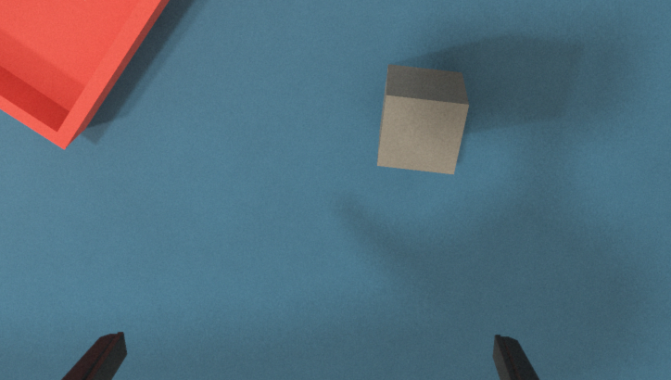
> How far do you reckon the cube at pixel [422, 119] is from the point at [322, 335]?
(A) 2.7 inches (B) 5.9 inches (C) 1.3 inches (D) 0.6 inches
(B) 5.9 inches
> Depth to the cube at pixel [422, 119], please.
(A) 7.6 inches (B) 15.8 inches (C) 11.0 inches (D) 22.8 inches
(A) 7.6 inches
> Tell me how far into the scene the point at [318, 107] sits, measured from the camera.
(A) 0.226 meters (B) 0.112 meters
(A) 0.226 meters
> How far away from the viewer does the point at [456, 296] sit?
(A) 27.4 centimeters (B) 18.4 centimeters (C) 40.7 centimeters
(A) 27.4 centimeters
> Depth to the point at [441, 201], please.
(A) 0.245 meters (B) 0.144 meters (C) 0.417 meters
(A) 0.245 meters
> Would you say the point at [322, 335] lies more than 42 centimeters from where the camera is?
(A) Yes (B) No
(B) No
